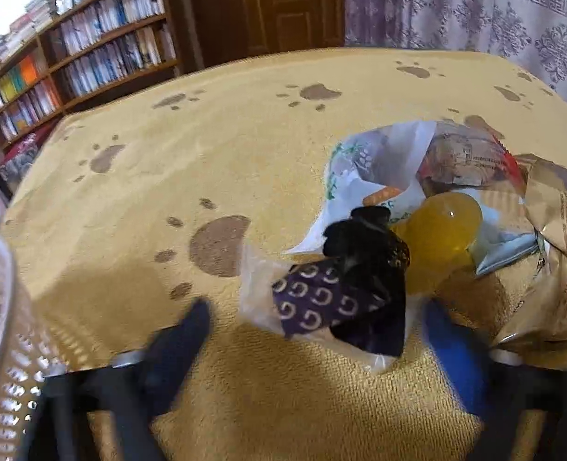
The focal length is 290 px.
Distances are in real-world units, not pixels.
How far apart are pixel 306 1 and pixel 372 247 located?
5.170ft

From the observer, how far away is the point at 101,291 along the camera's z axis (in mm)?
143

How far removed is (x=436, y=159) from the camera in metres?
0.133

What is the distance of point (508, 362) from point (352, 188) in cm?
8.5

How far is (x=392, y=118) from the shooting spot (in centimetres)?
21.9

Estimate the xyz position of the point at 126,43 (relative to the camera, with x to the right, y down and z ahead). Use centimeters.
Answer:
(-82.4, -91.4, 105.0)

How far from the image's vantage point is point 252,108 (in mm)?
251

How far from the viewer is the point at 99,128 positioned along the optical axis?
271 mm

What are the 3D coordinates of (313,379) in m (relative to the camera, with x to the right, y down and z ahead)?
(0.011, 0.062, 0.107)

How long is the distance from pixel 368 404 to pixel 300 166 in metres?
0.149

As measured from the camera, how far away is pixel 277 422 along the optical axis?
0.097 metres

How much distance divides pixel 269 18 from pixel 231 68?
1.225 metres

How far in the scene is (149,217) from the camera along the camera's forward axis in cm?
17.5

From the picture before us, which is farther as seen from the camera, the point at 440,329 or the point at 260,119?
the point at 260,119

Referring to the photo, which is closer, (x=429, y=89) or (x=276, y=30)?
(x=429, y=89)

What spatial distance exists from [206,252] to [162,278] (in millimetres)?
29

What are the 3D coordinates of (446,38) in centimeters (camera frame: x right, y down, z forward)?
(48.3, -59.3, 62.2)

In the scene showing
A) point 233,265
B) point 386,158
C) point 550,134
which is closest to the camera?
point 386,158

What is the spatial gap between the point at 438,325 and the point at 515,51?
0.657 m

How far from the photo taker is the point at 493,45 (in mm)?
459

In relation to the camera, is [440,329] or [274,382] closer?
[440,329]

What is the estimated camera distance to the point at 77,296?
14.1 cm

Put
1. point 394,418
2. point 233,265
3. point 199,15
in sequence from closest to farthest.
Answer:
point 394,418
point 233,265
point 199,15
